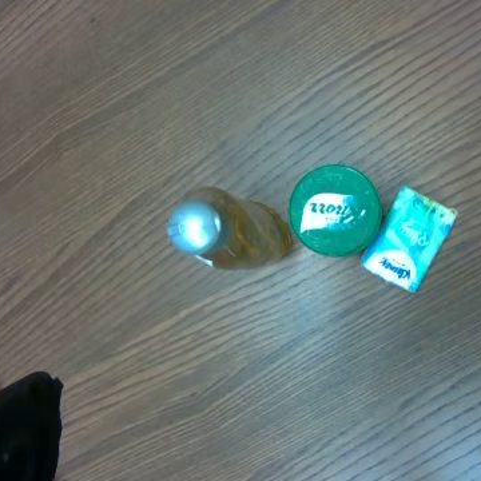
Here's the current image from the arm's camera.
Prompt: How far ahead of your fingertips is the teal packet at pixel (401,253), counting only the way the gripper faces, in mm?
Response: approx. 240mm

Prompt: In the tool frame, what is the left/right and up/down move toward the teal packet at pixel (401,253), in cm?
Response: right 8.9cm and down 8.3cm

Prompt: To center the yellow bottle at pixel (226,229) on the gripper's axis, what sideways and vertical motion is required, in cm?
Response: left 3.5cm and down 2.3cm

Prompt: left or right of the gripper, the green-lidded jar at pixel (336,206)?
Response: right

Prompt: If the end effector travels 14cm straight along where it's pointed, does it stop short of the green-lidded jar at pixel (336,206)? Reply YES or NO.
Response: YES

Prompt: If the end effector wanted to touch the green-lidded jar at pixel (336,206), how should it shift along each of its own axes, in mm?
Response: right 31mm, down 32mm and forward 208mm

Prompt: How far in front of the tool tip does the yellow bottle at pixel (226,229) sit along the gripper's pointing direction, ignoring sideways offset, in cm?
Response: approx. 14.8cm

